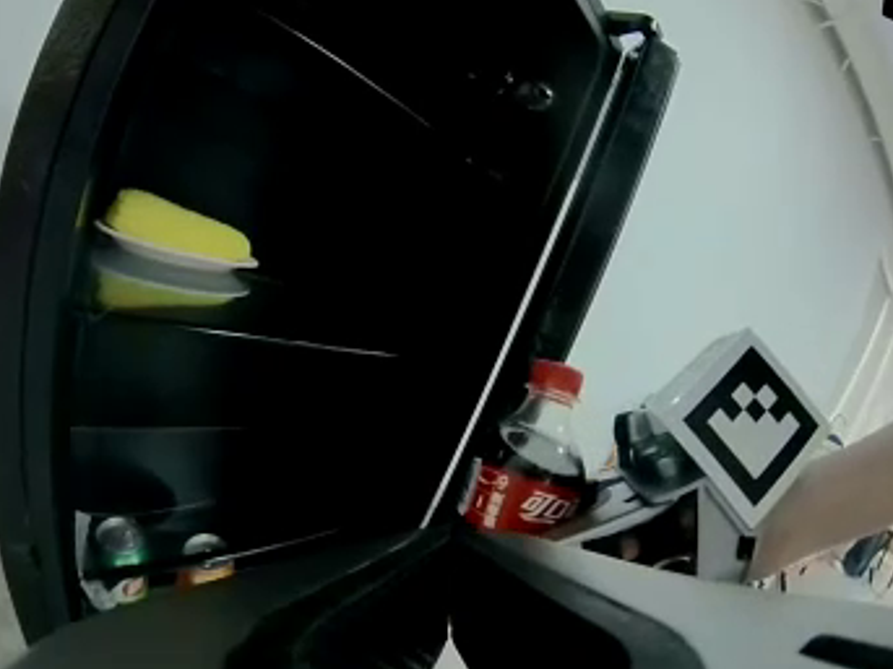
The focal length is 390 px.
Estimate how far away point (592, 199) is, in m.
0.344
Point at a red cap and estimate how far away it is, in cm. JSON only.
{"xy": [553, 378], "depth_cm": 20.6}
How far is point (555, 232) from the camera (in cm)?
35.7
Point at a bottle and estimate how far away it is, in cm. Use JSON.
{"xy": [529, 485], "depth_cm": 17.8}
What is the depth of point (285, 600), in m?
0.064
